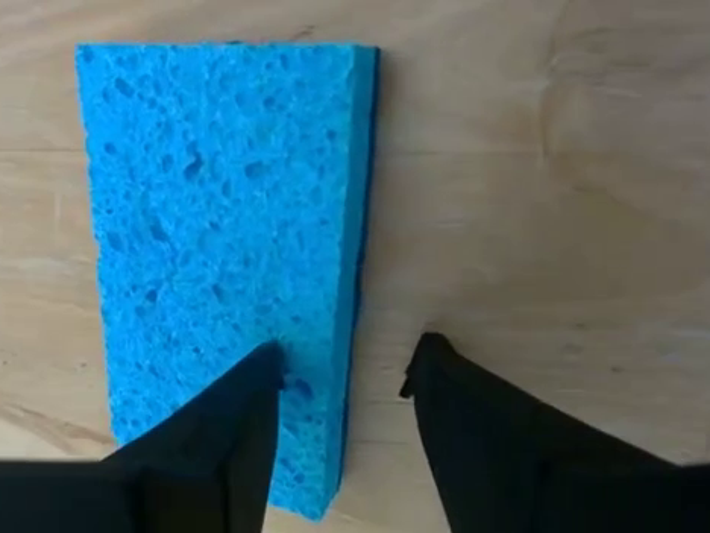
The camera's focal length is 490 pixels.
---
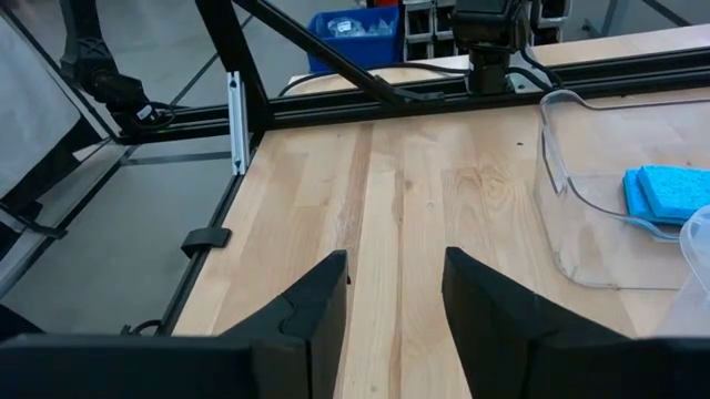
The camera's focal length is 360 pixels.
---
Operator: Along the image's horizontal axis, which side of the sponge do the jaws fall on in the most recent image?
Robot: left
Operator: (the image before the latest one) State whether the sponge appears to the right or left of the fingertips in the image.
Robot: left
